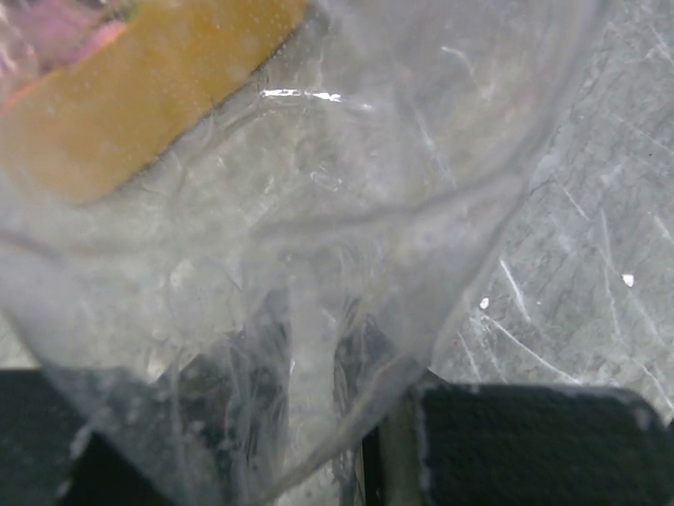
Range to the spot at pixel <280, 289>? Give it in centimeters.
Along the camera's viewing axis, the spot at pixel <280, 289> is 28.7 centimeters out.
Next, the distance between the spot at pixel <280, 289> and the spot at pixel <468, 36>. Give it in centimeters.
The spot at pixel <280, 289> and the spot at pixel <468, 36> are 26.1 centimeters apart.
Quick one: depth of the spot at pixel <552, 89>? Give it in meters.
The spot at pixel <552, 89> has a depth from the camera of 0.339 meters.
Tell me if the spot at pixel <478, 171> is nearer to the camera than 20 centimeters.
nope
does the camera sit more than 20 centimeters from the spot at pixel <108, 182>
yep
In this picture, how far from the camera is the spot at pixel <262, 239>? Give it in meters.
Looking through the camera, the spot at pixel <262, 239> is about 0.297 meters away.
